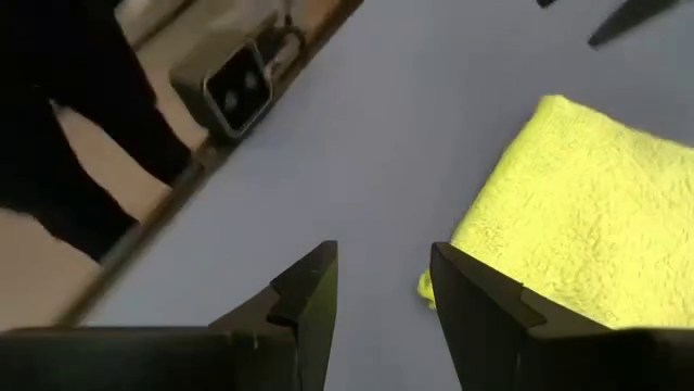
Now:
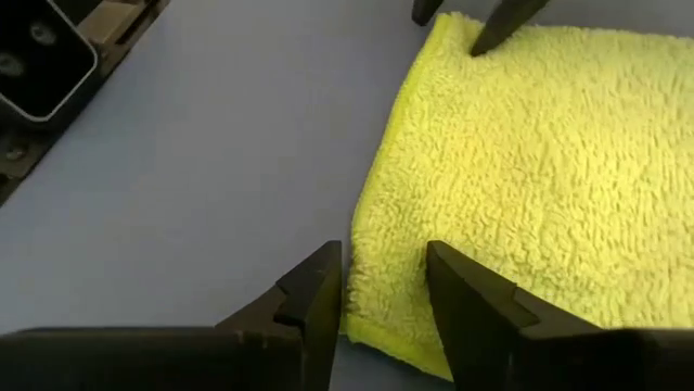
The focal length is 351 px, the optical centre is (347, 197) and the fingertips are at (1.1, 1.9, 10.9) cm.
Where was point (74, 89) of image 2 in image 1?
[257, 114]
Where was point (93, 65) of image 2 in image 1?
[269, 98]
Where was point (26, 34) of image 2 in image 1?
[242, 78]
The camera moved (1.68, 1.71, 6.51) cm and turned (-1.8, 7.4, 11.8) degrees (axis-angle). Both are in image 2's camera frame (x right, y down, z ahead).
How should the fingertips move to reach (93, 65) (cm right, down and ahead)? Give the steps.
Same point in image 1: (269, 98)
Lens distortion: small
With the camera's turn undone = (269, 98) rotated by (1.8, -7.4, -11.8) degrees = (198, 105)
Parallax in x = 198 − 93 = 105 px
Pixels from centre = 198 − 347 = -149 px
Depth = (focal length × move right − pixels from centre × move ahead) / parallax = (351 × 1.68 − (-149) × 6.51) / 105 = (589.68 − (-969.99)) / 105 = 1559.67 / 105 = 14.9 cm
Right of the camera = (x − centre x) × depth / focal length = (93 − 347) × 14.9 / 351 = -10.8 cm
Down from the camera = (y − centre y) × depth / focal length = (65 − 197) × 14.9 / 351 = -5.6 cm
Offset = (right, down, depth) − fingertips = (-10.8, -5.6, 14.9) − (1.1, 1.9, 10.9) = (-11.9, -7.5, 4.0) cm
Between the fingers? no
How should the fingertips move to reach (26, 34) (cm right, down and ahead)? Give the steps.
Same point in image 1: (242, 78)
Lens distortion: small
With the camera's turn undone = (242, 78) rotated by (1.8, -7.4, -11.8) degrees = (164, 89)
Parallax in x = 164 − 26 = 138 px
Pixels from centre = 164 − 347 = -183 px
Depth = (focal length × move right − pixels from centre × move ahead) / parallax = (351 × 1.68 − (-183) × 6.51) / 138 = (589.68 − (-1191.33)) / 138 = 1781.01 / 138 = 12.9 cm
Right of the camera = (x − centre x) × depth / focal length = (26 − 347) × 12.9 / 351 = -11.8 cm
Down from the camera = (y − centre y) × depth / focal length = (34 − 197) × 12.9 / 351 = -6.0 cm
Offset = (right, down, depth) − fingertips = (-11.8, -6.0, 12.9) − (1.1, 1.9, 10.9) = (-12.9, -7.9, 2.0) cm
Between the fingers? no
